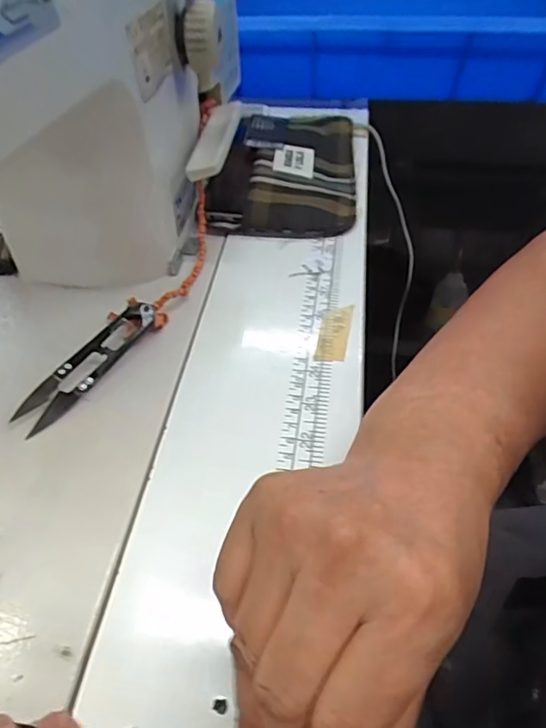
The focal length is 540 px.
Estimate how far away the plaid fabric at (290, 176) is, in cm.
48.4
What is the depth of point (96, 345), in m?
0.314
